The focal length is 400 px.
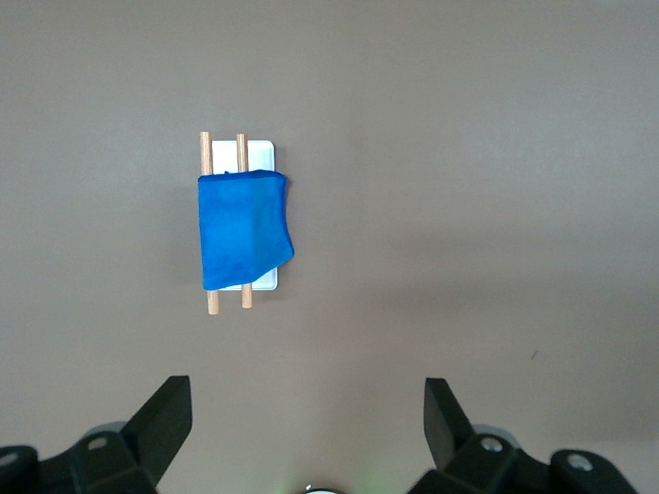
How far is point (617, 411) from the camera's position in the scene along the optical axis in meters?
0.708

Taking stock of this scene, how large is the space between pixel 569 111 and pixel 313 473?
75.3 centimetres

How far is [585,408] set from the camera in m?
0.706

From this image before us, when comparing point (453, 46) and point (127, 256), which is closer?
point (453, 46)

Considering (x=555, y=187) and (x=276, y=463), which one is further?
(x=276, y=463)

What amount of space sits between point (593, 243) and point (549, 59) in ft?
1.003

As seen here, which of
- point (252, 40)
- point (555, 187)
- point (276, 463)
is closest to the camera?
point (252, 40)

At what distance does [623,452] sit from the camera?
2.363 ft

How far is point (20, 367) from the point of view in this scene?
679mm

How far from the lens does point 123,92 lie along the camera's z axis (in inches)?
24.22

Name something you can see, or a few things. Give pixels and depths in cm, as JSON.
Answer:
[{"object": "tray", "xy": [263, 154], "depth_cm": 62.2}, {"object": "rods", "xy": [207, 149], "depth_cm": 50.3}]

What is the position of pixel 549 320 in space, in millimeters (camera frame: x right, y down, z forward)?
(372, 119, 680)

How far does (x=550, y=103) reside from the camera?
62.5 cm

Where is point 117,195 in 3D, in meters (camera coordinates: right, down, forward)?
(-0.346, -0.091, 0.640)

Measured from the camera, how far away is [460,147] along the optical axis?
0.634 m

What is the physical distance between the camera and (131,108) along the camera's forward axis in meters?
0.619

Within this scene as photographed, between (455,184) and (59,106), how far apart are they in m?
0.637

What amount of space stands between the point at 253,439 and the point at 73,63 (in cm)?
68.3
